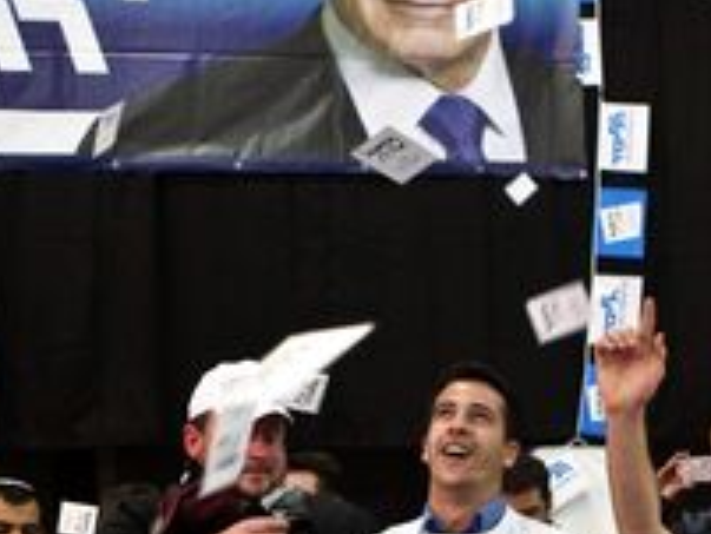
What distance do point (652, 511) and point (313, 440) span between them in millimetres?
3237

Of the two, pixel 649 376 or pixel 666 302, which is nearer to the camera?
pixel 649 376

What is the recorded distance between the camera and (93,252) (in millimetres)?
6419

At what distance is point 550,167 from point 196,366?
1588 mm

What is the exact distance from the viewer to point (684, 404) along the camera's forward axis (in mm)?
6661

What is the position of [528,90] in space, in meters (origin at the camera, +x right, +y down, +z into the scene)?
(0.68, -0.70, 6.67)

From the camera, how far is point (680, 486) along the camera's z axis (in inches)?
210

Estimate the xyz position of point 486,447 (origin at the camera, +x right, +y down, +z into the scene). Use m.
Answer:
(0.27, 0.38, 3.54)

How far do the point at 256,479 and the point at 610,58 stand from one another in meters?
3.28

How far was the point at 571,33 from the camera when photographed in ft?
22.0

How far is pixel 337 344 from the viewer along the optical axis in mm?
3169

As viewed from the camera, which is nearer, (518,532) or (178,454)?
(518,532)

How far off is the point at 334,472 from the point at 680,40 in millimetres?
2505

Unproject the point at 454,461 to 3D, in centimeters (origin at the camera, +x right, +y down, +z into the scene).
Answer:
(21, 40, 352)

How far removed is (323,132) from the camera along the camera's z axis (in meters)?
6.58

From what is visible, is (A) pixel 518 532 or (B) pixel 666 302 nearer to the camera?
(A) pixel 518 532

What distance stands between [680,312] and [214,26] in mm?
2173

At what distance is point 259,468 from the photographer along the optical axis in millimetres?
4262

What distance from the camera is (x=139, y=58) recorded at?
6.46m

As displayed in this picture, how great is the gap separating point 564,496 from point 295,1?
2154 millimetres

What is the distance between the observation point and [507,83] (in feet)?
21.8
